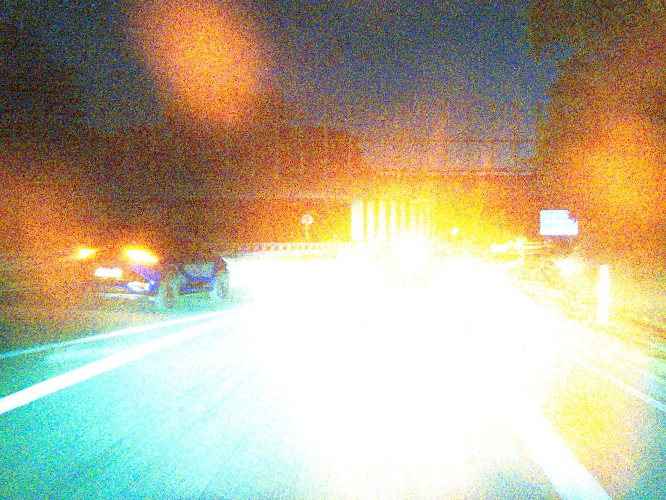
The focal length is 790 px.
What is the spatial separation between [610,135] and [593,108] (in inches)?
59.4

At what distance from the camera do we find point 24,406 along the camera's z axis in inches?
291

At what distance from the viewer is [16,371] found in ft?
30.3

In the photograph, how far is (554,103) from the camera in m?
24.1

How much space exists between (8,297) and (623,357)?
14.7 m

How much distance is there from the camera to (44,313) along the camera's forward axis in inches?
618

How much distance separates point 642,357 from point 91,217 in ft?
222

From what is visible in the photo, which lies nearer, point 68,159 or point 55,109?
point 55,109

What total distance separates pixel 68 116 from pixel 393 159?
91.5ft

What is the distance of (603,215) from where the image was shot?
2284 cm

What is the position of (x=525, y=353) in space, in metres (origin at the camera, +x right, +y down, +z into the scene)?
(2.95, 1.50, 12.03)

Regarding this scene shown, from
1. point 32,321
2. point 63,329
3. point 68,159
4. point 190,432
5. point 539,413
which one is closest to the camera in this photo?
point 190,432

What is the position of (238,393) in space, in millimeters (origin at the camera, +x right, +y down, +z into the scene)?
(-952, 1391, 8122)

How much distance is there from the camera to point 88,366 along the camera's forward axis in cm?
959

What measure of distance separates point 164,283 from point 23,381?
26.1 ft

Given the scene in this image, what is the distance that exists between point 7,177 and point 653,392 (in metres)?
42.0

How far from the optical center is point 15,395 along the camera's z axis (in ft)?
25.4

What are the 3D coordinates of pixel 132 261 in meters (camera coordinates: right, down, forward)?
(-3.83, 0.20, 15.43)

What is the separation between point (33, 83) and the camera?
46.6 metres

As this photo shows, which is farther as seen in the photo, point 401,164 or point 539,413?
point 401,164

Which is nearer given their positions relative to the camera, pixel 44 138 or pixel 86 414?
pixel 86 414

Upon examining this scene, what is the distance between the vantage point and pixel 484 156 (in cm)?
6629

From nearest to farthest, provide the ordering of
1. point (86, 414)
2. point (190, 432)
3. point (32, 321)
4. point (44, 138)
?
point (190, 432) < point (86, 414) < point (32, 321) < point (44, 138)
